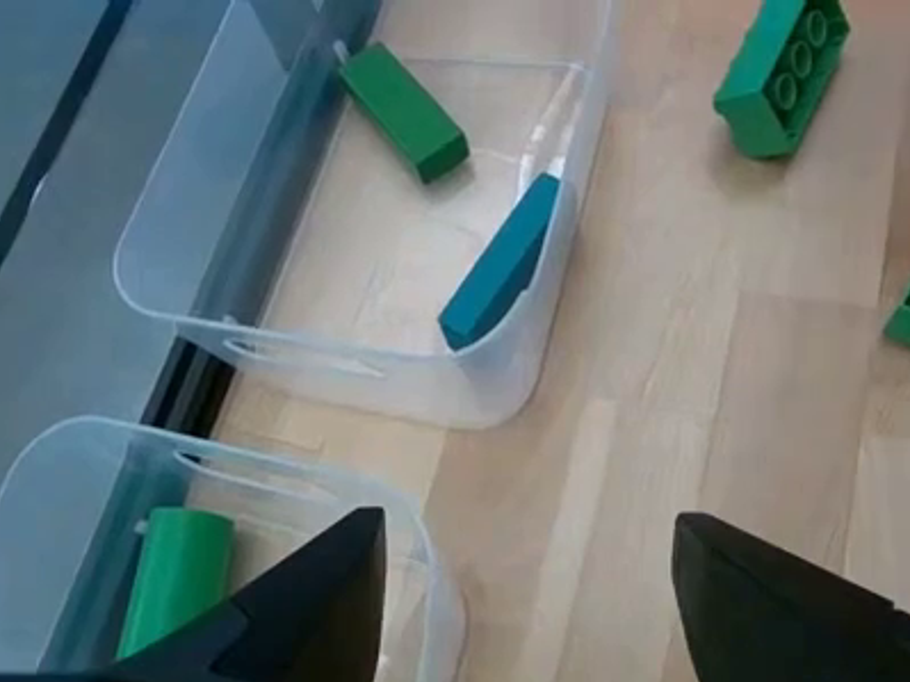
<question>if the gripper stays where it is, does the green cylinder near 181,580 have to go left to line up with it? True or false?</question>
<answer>False.</answer>
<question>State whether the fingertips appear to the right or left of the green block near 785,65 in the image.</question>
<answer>Left.</answer>
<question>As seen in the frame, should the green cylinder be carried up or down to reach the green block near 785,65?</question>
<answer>Up.</answer>
